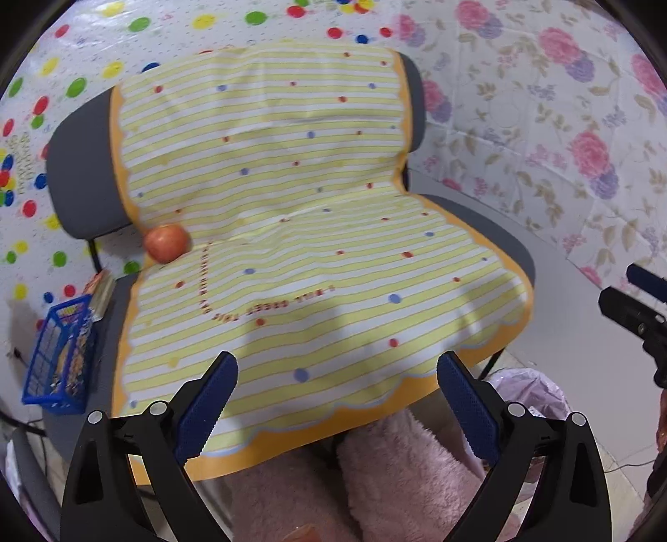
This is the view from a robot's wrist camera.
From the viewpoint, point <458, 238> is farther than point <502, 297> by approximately 10 centimetres.
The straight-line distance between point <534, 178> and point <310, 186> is 55 centimetres.
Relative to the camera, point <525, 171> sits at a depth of 47 centimetres.
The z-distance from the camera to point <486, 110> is 47 centimetres.
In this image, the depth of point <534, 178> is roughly 46 centimetres.
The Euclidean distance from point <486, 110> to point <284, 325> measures 70 centimetres.
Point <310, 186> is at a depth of 48 centimetres.
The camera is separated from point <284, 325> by 26 centimetres.
